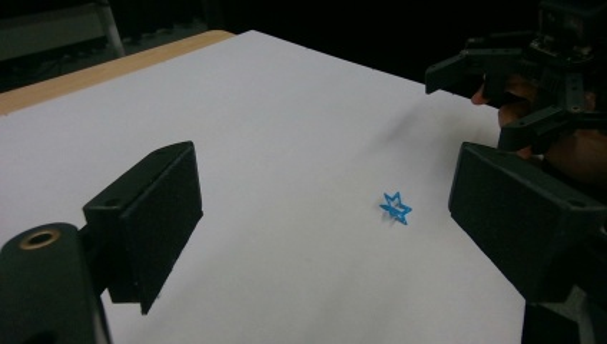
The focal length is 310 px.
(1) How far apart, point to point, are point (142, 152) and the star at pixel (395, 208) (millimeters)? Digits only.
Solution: 254
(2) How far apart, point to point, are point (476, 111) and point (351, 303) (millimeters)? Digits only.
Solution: 335
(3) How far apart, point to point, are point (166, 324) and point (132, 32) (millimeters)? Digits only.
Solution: 2049
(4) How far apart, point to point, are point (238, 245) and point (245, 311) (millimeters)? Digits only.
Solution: 52
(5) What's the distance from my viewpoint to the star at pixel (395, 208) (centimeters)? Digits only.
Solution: 27.9
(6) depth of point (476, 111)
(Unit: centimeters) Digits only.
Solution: 41.9
